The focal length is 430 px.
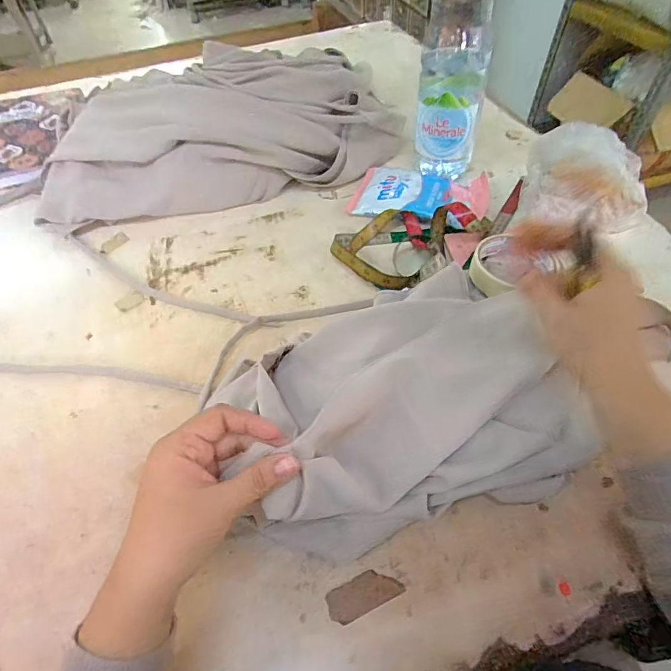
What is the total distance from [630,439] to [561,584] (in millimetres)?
117

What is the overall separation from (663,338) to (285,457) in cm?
40.0

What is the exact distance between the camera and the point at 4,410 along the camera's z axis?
0.432m

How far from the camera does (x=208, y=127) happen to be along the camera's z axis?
61.8cm

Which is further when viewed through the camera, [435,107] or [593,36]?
[593,36]

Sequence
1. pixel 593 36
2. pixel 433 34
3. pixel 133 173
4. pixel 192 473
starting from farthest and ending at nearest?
pixel 593 36, pixel 133 173, pixel 433 34, pixel 192 473

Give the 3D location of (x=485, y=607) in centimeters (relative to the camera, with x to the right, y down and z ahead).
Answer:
(10.8, 19.6, 30.8)

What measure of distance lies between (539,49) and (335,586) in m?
1.990

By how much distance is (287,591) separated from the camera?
32.3cm

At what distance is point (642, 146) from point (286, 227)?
1.452 meters

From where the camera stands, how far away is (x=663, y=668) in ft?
0.919

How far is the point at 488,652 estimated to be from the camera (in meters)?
0.291

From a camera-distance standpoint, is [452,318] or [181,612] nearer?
[181,612]

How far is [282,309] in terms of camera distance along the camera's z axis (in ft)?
1.611

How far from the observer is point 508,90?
1.834 meters

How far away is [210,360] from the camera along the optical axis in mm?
455

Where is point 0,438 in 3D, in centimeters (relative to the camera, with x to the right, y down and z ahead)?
(-32.1, 9.9, 41.2)

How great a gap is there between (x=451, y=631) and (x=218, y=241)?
49.0 cm

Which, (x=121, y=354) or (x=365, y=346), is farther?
(x=121, y=354)

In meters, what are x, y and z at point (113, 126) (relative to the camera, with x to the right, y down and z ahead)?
(-0.334, -0.314, 0.645)

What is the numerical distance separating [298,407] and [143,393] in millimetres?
189

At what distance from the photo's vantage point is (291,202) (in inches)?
23.99

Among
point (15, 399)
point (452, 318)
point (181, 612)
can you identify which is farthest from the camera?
point (15, 399)
